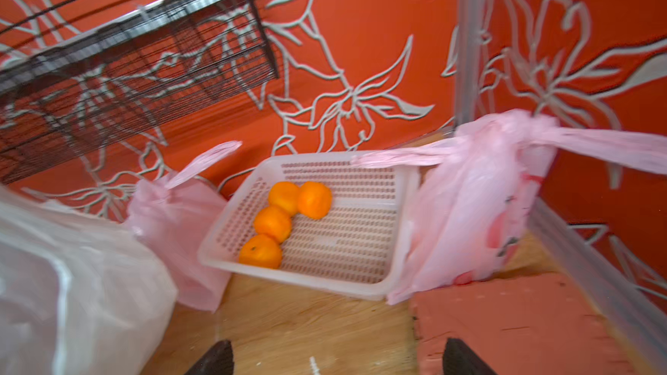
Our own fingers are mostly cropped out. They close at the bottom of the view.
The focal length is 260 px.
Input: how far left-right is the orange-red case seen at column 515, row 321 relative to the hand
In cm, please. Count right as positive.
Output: +20
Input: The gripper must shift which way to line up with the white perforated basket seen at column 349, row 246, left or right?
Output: right
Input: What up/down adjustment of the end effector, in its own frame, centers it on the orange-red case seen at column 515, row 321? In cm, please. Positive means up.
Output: -15
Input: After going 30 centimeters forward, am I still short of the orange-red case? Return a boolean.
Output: false
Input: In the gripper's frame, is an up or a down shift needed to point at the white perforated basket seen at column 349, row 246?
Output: down
